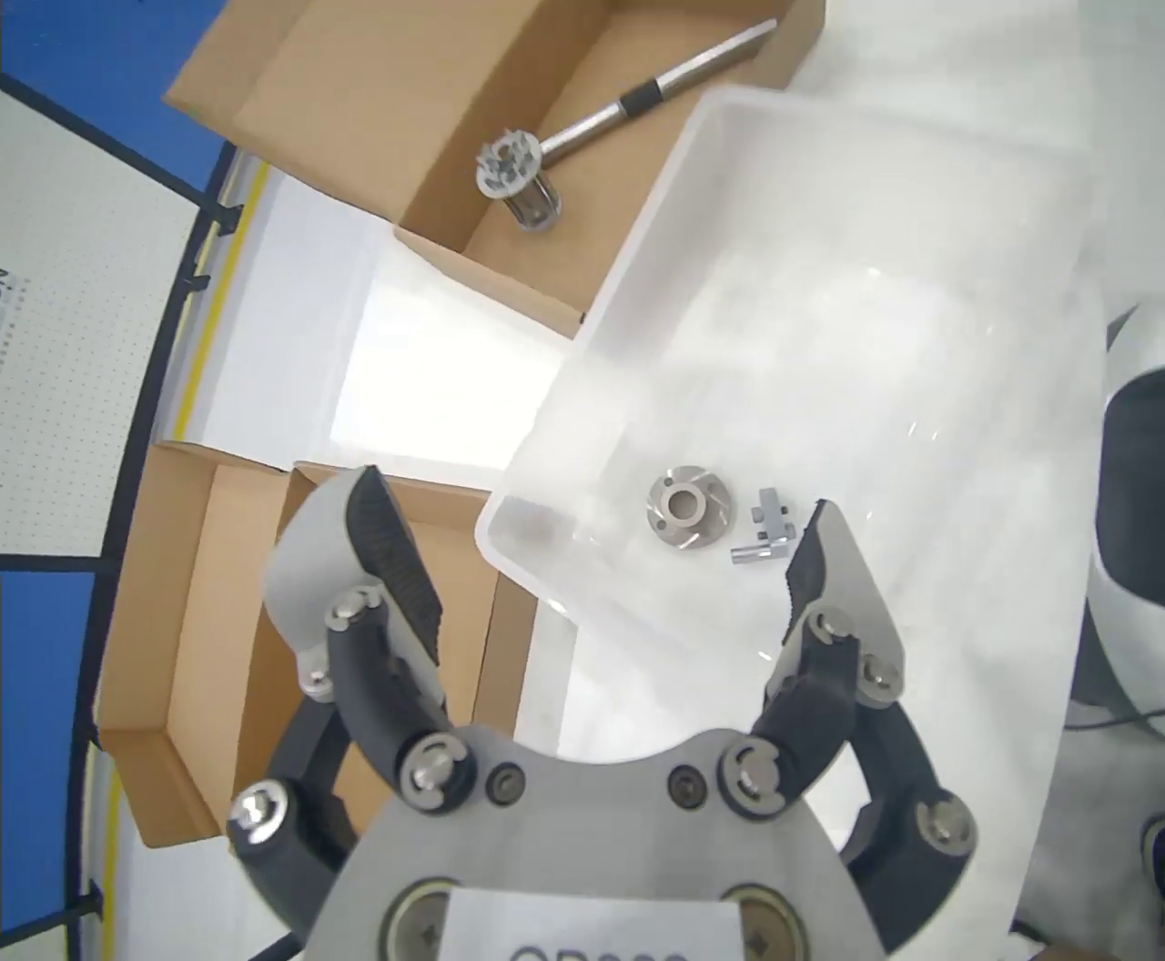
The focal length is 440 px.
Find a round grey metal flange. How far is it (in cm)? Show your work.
Pixel: (689, 505)
Edge pixels: (647, 507), (731, 507)
Size in the image = 731 - 647 = 84 px
Real size ~ 5.4 cm
Depth = focal length * real size / size in the image = 440 * 5.4 / 84 = 28.3 cm
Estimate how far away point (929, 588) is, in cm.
23.8
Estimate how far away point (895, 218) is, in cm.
25.9
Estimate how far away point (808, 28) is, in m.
0.29
